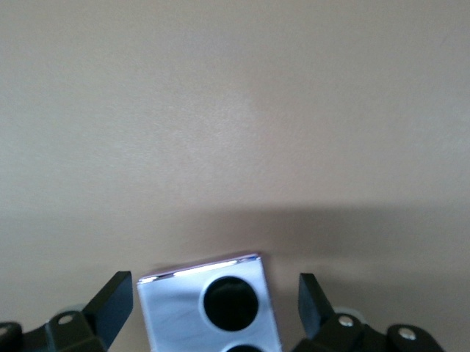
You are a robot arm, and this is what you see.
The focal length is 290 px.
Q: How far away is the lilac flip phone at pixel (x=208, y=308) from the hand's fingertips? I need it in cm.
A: I'd put it at 1.7 cm.
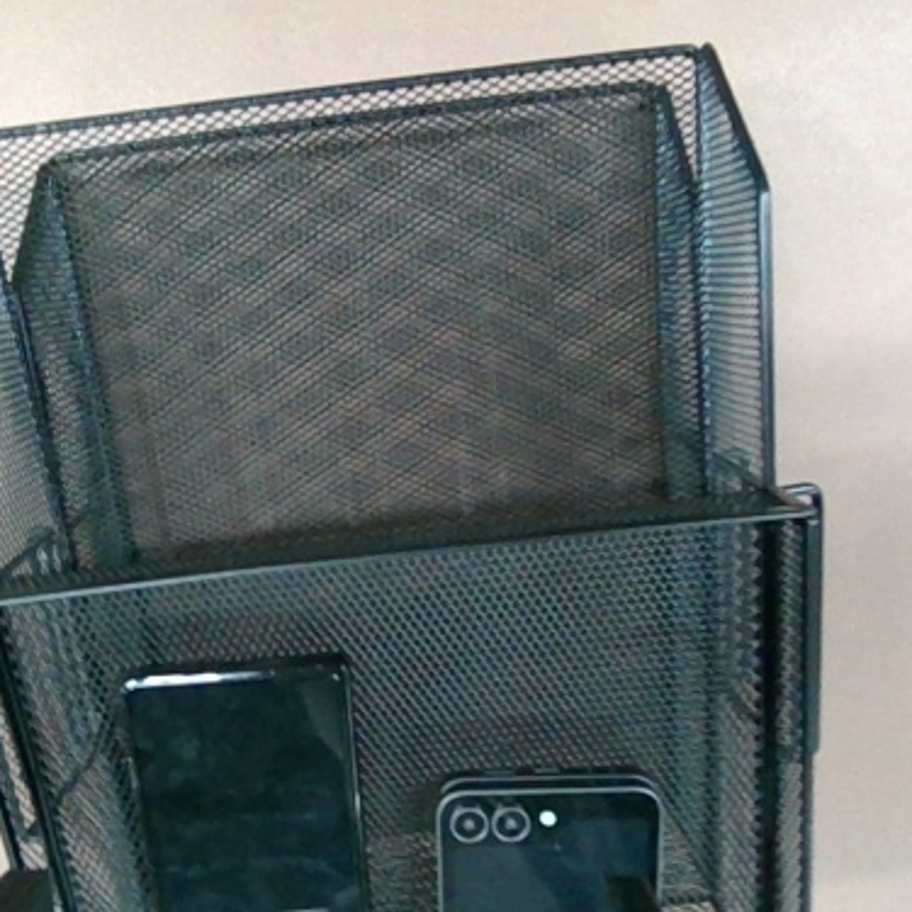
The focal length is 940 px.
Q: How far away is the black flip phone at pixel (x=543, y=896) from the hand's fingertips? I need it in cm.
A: I'd put it at 15.9 cm.
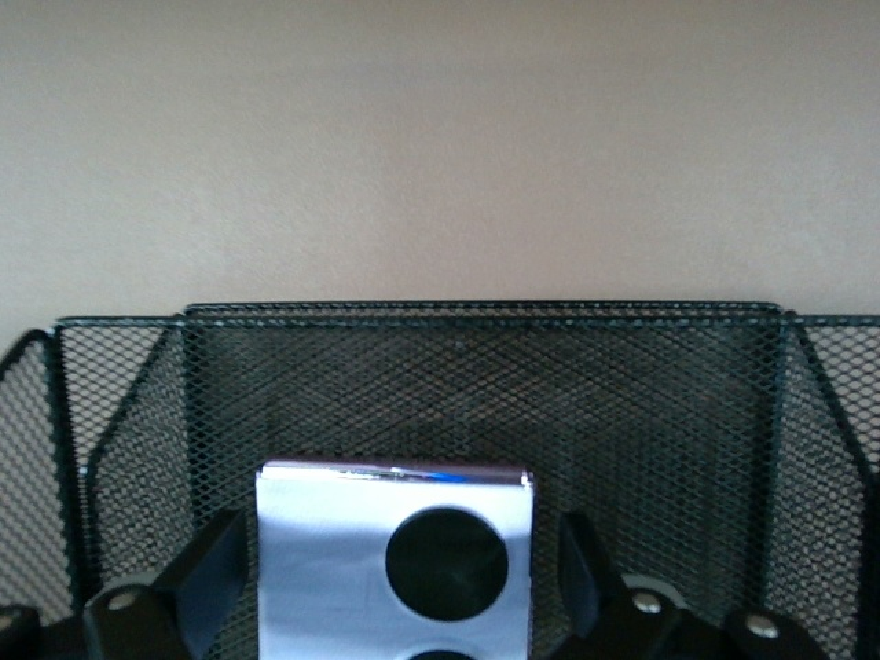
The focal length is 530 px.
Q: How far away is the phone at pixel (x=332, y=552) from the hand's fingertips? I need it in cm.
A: I'd put it at 3.0 cm.
